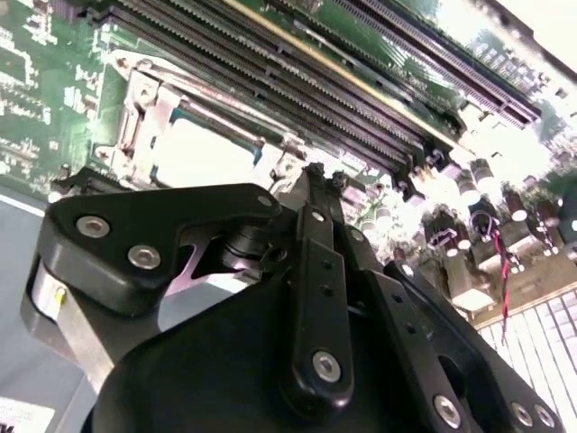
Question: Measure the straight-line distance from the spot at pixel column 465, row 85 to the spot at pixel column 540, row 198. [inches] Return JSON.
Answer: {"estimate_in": 3}

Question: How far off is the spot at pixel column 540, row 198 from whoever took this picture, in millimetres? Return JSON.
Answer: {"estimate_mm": 166}

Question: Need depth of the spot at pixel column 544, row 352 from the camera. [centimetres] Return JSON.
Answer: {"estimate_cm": 16}

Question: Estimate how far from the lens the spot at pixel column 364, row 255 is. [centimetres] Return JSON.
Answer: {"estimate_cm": 11}

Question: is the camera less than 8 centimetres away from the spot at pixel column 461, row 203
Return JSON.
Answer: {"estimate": false}

